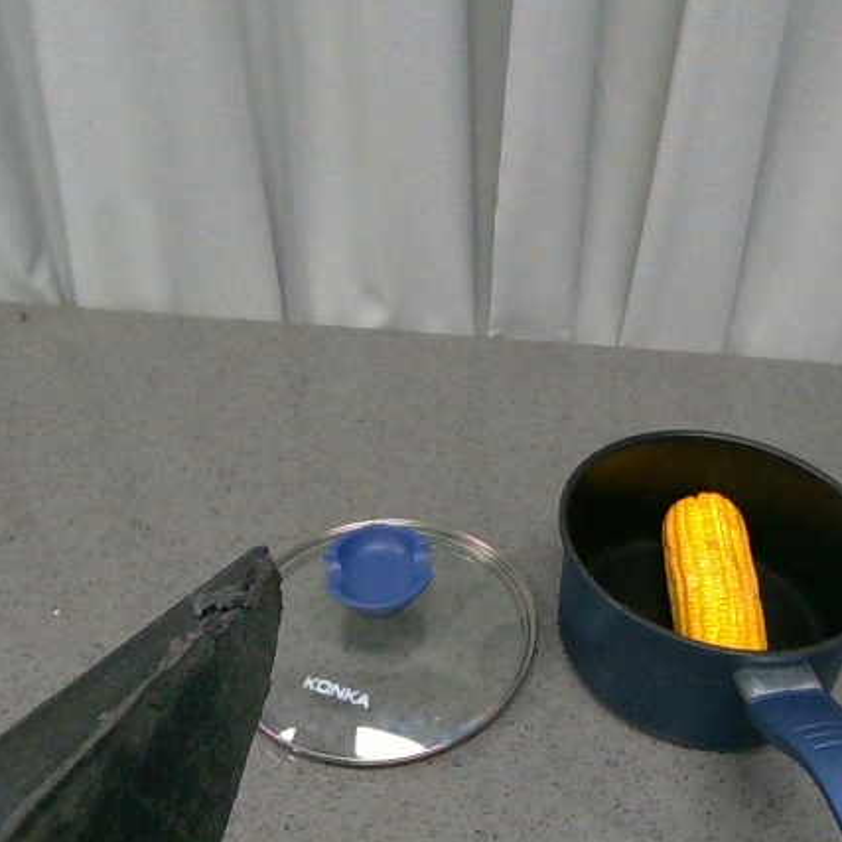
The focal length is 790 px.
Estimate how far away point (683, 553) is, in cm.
42.6
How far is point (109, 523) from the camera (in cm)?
50.3
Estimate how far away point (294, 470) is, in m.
0.559
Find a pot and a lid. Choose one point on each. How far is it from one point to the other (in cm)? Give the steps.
Pot: pixel (695, 695), depth ~ 36.0 cm
Lid: pixel (405, 645), depth ~ 43.1 cm
Offset in the image plane ~ 14.4 cm
Depth offset = 43.1 - 36.0 = 7.1 cm
Straight-line distance = sqrt(offset in the image plane**2 + depth offset**2) = sqrt(14.4**2 + 7.1**2) = 16.1 cm
